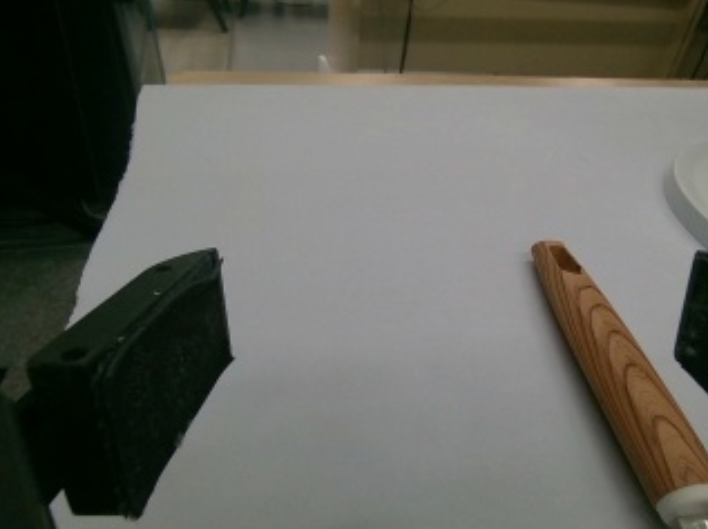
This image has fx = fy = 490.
Q: Would you say the wooden handle is wider than 40 mm?
A: no
Q: Give me the range from the camera to the wooden handle.
A: 151 mm
